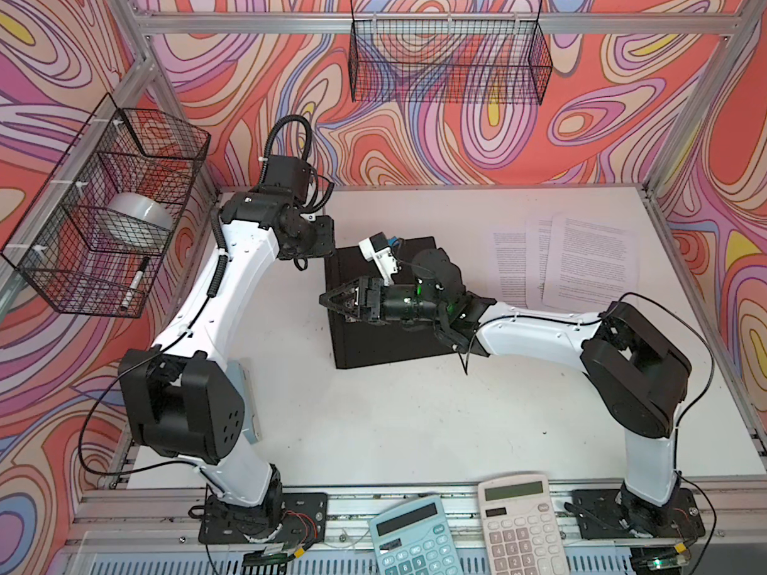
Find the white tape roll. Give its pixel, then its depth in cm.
(149, 208), 75.7 cm
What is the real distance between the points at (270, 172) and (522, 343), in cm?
41.7
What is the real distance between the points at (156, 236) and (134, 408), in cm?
36.2
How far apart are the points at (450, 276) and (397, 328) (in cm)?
14.2
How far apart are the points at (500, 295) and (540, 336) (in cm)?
45.3
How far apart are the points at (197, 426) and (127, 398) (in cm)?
7.2
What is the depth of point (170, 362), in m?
0.458
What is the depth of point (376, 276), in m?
0.738
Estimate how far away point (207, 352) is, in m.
0.449
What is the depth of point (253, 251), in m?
0.534
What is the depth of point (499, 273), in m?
1.064
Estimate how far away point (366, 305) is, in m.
0.703
